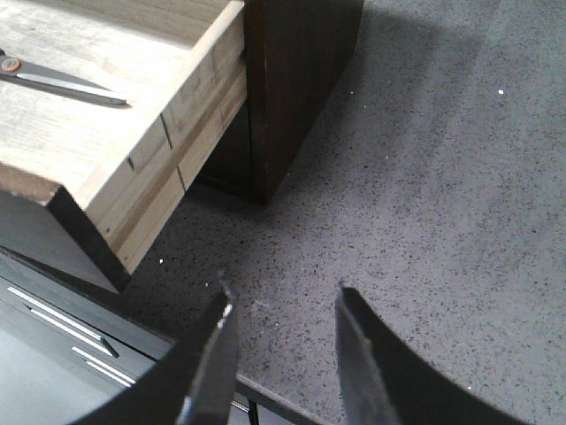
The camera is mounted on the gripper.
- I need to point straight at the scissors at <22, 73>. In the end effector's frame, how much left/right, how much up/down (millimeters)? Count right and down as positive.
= [-163, -51]
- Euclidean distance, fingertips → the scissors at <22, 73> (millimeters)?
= 254
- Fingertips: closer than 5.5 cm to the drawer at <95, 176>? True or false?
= false
